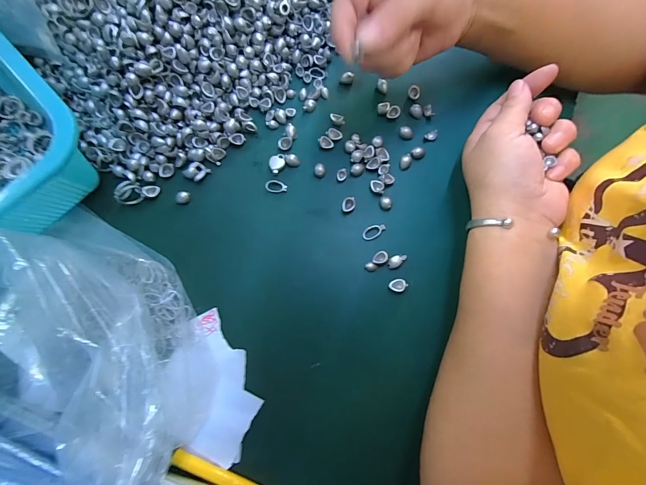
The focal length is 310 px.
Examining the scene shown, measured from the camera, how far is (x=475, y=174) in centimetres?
22.1

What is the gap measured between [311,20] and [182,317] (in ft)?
0.929

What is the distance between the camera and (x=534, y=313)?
0.187 meters

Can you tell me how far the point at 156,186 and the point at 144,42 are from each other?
0.111 meters

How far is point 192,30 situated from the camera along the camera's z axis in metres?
0.255

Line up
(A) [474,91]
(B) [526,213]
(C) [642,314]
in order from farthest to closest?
(A) [474,91]
(B) [526,213]
(C) [642,314]

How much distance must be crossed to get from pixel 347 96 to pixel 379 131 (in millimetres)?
47

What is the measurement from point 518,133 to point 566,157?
0.148 feet

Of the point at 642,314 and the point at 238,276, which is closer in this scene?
the point at 642,314

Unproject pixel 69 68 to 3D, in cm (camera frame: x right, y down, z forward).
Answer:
(-21.1, -14.5, 25.8)

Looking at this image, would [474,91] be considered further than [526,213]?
Yes

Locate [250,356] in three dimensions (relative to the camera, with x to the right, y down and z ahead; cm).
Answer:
(-5.5, 8.7, 23.6)

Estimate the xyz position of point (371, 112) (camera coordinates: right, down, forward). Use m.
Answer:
(0.044, -0.119, 0.284)

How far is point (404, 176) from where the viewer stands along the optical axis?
0.882 ft

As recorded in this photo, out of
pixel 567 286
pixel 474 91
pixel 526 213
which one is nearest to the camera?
pixel 567 286

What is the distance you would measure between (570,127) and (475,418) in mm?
207

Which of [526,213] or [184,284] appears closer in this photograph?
[526,213]

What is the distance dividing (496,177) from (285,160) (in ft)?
0.530

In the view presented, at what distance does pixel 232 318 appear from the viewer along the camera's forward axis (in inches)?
9.56

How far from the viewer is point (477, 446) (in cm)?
16.0

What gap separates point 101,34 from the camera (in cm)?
24.3

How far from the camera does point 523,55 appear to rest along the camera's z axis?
25.4 centimetres

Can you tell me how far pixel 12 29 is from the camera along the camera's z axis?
0.268m
